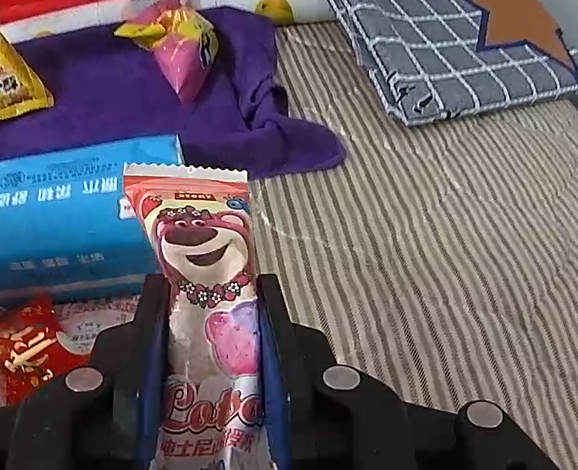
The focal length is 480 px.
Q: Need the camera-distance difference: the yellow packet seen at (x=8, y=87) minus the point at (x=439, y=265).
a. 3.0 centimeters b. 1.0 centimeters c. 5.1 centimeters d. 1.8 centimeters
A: c
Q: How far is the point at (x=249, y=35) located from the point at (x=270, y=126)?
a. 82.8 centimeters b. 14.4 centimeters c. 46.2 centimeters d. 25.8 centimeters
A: b
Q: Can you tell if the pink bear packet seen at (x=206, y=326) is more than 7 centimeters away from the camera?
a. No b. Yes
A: b
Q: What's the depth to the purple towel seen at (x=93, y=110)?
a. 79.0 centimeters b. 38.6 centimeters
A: b
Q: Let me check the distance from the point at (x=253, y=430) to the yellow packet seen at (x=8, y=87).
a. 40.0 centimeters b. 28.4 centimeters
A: a
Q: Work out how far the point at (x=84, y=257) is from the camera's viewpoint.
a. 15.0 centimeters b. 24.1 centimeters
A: b
